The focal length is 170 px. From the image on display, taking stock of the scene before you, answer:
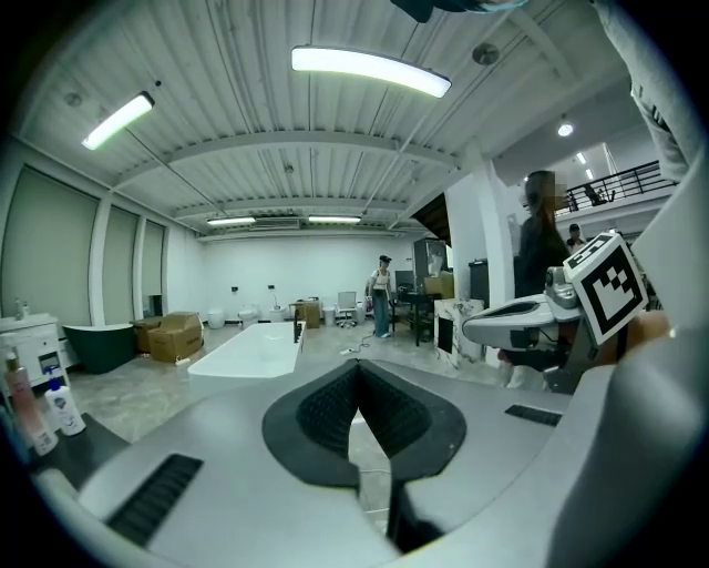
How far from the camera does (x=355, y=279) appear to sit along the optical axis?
5.13m

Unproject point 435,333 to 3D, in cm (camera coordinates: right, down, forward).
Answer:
(114.0, 76.7, 220.7)

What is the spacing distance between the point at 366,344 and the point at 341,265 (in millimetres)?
2741

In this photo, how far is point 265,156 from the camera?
193.4 centimetres

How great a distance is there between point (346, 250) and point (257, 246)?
105.88 inches

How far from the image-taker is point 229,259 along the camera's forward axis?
4370 mm

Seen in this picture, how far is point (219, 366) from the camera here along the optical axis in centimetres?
93.1

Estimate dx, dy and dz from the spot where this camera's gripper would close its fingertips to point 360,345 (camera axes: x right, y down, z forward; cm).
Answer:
(7.7, 112.8, 278.2)

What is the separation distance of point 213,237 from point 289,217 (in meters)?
2.48

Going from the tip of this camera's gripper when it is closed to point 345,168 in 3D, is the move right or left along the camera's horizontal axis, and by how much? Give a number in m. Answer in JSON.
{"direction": "left", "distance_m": 0.182}

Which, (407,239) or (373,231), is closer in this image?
(373,231)

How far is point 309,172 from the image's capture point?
247.9cm

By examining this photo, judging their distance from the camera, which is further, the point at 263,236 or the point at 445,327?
the point at 263,236

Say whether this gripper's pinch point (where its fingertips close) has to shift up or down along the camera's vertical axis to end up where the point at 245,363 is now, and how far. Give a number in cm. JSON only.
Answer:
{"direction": "down", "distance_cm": 80.6}

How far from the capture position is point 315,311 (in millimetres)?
4217

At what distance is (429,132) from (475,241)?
5.820 ft

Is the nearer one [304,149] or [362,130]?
[362,130]

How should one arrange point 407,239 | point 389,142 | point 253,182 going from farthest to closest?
point 407,239 > point 253,182 > point 389,142

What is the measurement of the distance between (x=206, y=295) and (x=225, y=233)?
199.9cm

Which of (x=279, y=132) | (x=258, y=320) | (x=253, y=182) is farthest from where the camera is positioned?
(x=258, y=320)

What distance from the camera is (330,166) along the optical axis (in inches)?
93.86

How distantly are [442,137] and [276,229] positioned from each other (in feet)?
13.95

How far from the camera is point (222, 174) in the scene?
207.0 centimetres

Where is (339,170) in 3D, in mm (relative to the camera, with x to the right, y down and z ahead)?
(-269, -1804, 2488)

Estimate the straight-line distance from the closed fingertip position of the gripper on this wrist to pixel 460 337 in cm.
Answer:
218.4

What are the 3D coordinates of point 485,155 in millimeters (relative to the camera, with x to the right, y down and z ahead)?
(1783, -1701, 1649)

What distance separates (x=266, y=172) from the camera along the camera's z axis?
2281 mm
